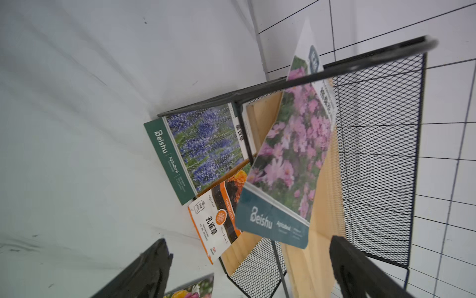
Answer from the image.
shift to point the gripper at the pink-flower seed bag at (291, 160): 1.6 inches to the right, 0.7 inches up.
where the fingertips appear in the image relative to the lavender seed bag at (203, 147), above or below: Below.
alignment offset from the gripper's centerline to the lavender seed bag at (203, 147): 2.5 inches to the left, 1.3 inches down.
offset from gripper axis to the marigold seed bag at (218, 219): 1.7 inches to the left, 5.8 inches down.
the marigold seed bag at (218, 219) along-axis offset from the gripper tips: 5.8 inches.
